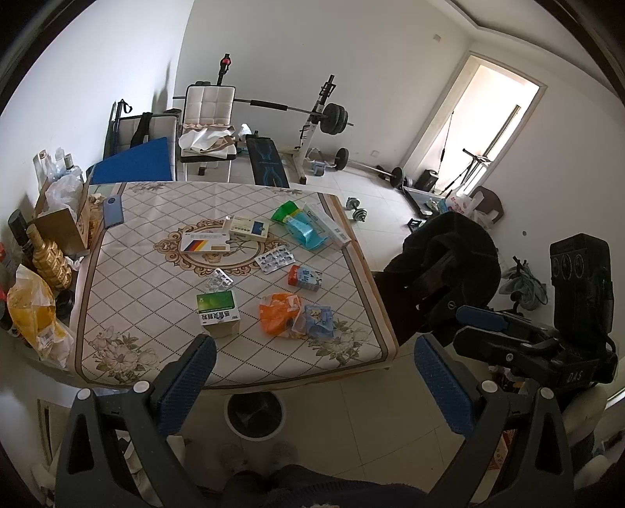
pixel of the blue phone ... 113,211
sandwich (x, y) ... sandwich not visible
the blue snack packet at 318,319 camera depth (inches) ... 23.2
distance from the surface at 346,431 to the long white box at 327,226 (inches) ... 42.3
